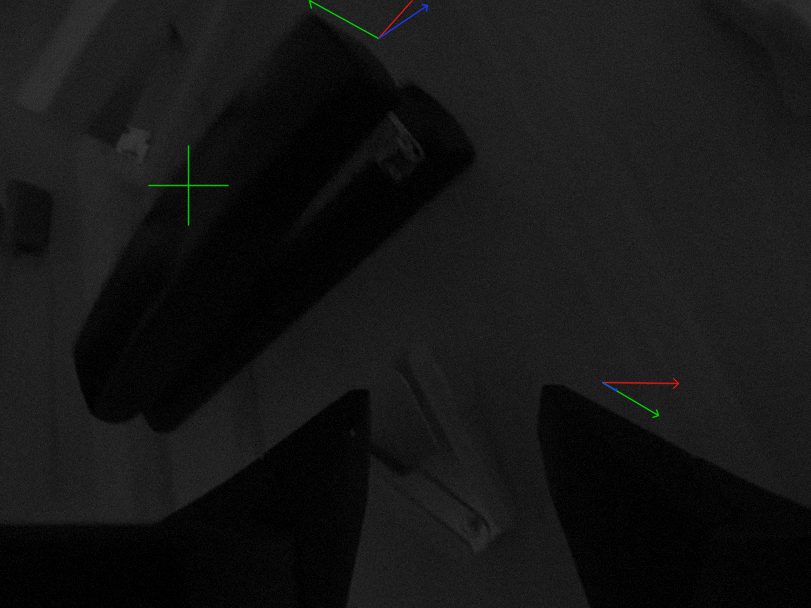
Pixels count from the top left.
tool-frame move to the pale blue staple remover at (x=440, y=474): left 0.0 centimetres, down 3.4 centimetres, forward 2.5 centimetres
